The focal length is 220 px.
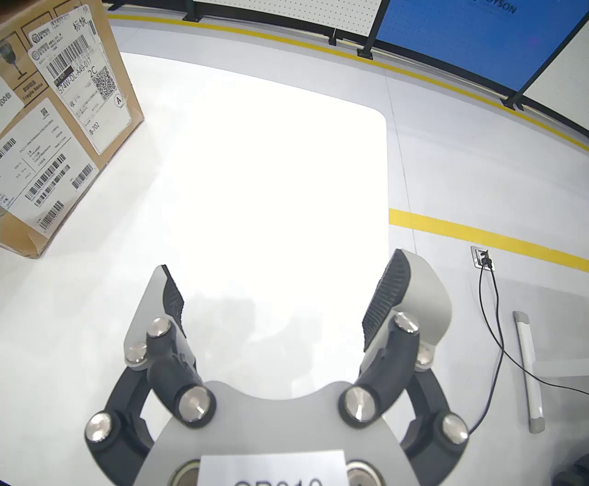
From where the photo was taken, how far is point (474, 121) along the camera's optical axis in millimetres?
1640

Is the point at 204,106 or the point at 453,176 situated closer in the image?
the point at 204,106

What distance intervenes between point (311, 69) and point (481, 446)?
225.8cm

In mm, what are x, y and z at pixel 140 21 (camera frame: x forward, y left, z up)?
(1674, 1235, 1821)

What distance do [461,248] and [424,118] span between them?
1042 mm

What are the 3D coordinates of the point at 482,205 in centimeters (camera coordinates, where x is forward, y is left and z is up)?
(124.7, -112.5, 20.2)

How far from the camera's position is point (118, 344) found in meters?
0.201

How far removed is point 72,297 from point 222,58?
193.2 cm

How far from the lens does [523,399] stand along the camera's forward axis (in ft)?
2.559

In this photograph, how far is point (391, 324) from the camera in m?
0.073

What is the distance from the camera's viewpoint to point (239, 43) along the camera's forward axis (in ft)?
5.468

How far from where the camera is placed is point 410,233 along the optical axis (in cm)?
108.2

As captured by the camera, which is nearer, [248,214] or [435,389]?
[435,389]

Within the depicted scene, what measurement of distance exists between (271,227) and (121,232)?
169 mm

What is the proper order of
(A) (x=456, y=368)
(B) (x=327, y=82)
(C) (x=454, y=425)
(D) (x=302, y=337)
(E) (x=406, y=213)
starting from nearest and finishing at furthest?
1. (C) (x=454, y=425)
2. (D) (x=302, y=337)
3. (A) (x=456, y=368)
4. (E) (x=406, y=213)
5. (B) (x=327, y=82)

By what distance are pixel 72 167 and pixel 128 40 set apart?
2.158m

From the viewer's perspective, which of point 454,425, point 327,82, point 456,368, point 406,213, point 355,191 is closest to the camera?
point 454,425

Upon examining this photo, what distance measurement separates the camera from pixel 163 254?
0.243 metres

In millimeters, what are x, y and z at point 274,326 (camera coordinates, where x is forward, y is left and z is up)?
(226, 15, -88)

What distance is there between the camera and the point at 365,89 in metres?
1.606

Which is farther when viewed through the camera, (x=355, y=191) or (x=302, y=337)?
(x=355, y=191)

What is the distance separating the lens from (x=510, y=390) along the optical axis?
2.596 ft

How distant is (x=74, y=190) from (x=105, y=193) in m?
0.032
